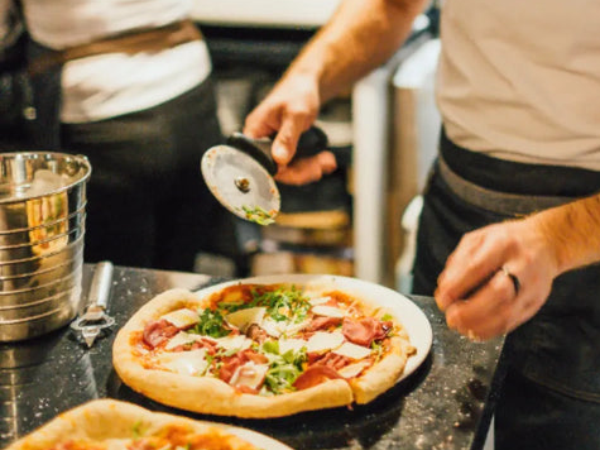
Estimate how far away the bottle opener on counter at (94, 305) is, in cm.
113.2
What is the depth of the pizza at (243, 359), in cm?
105.3
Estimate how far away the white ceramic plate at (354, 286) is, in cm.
117.5
